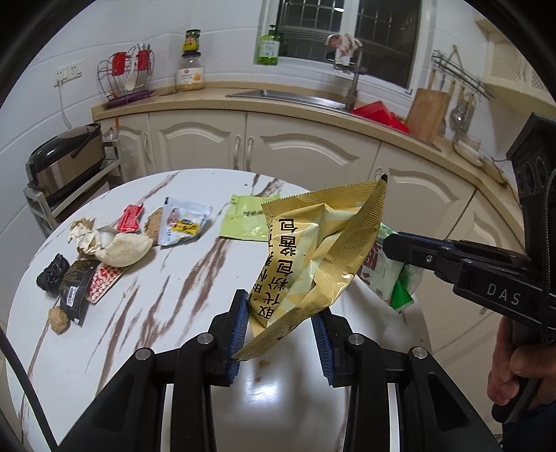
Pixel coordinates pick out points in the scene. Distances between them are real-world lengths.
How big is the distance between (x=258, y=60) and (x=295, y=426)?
1431mm

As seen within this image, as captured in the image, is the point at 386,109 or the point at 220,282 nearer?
the point at 220,282

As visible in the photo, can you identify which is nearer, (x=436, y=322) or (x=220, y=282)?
(x=220, y=282)

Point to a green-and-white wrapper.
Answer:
(393, 277)

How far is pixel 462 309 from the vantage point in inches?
24.64

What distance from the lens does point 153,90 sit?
89.2 cm

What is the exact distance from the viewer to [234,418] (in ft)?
0.477

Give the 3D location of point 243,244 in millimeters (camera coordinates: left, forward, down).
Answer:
(45, 291, -4)

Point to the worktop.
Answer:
[173, 303]

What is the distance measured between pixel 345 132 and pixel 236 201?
0.524 metres

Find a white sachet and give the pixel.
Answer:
[182, 224]

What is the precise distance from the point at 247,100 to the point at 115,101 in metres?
0.732

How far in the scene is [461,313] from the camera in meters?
0.628

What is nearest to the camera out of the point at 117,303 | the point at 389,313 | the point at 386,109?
the point at 117,303

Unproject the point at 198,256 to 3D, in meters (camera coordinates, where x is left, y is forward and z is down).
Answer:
(0.097, 0.267, 0.011)

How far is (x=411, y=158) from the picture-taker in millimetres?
660

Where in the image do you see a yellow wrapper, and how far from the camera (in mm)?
(312,257), 96 mm

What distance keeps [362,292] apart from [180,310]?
206mm

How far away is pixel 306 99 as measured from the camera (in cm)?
96.7

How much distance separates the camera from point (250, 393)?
164 mm

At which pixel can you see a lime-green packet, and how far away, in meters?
(243, 222), 0.317 meters

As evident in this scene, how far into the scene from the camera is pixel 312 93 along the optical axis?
1030 mm
